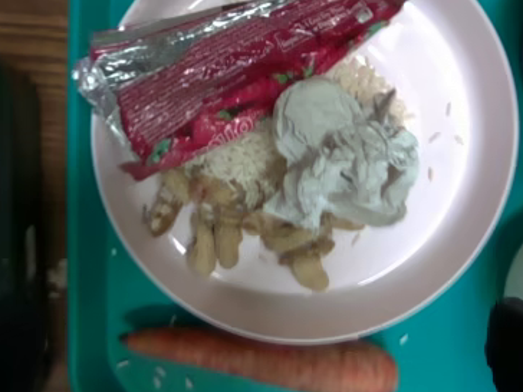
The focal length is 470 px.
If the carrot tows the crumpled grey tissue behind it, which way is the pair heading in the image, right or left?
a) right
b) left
b

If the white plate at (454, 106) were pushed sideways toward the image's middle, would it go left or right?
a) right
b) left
b

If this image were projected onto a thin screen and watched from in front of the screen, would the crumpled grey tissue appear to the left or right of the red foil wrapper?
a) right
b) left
a

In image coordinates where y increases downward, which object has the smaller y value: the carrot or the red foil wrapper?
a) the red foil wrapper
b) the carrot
a

